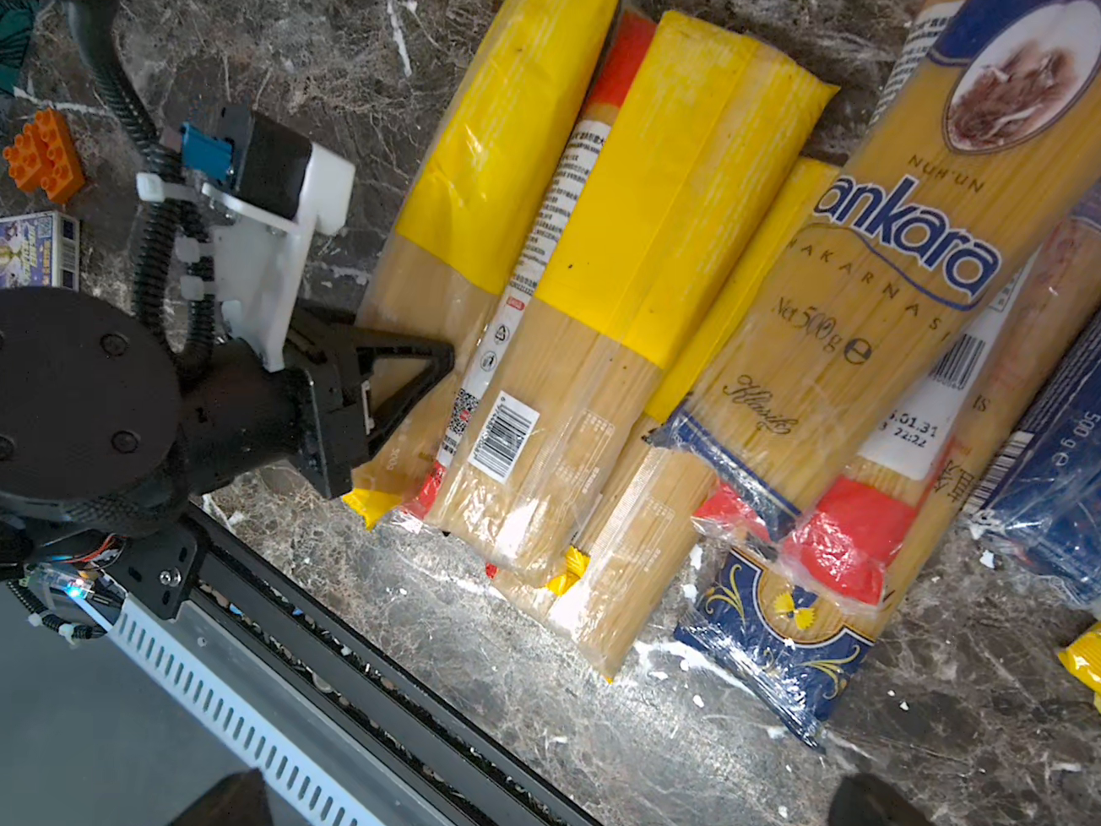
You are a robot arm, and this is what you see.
The Ankara bag at <908, 307> stays where it is. Does the orange toy brick at <43, 155> need to move up or down in the image to get there? down
From what you can see, is the orange toy brick at <43, 155> narrow enough to fit between fingers opened to 10 centimetres? yes
Which side of the Ankara bag at <908, 307> is the small box at <30, 248> on in the image, left or right? left
depth check: moving the Ankara bag at <908, 307> to the orange toy brick at <43, 155>, does it go closer to the camera or farther from it? farther
In terms of the image's left and right, which way does the Ankara bag at <908, 307> go to reach the orange toy brick at <43, 155>? left
If the gripper picked up the Ankara bag at <908, 307>, would it bring it closer to the camera or farther from the camera to place it at the small box at <30, 248>? farther
